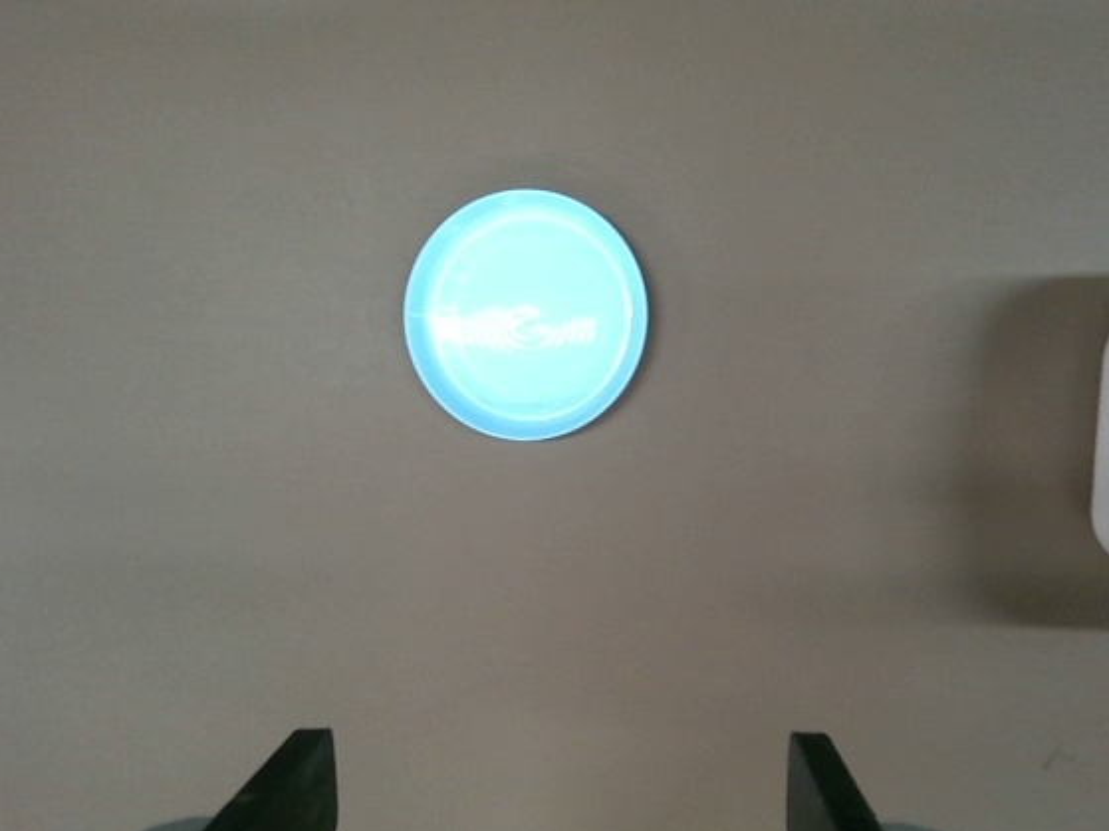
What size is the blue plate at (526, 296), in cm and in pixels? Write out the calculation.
Actual size ≈ 18.4 cm
Edges: (526, 191), (526, 439)
Size in pixels = 439 − 191 = 248 px
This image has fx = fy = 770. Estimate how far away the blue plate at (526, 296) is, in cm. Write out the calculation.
Depth = focal length × actual size ÷ size in pixels = 770 × 18.4 ÷ 248 = 57.1 cm
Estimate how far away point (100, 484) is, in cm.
65.2
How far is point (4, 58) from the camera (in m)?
0.615
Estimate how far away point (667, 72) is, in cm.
55.8
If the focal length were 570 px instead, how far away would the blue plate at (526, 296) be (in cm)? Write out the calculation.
Depth = focal length × actual size ÷ size in pixels = 570 × 18.4 ÷ 248 = 42.3 cm
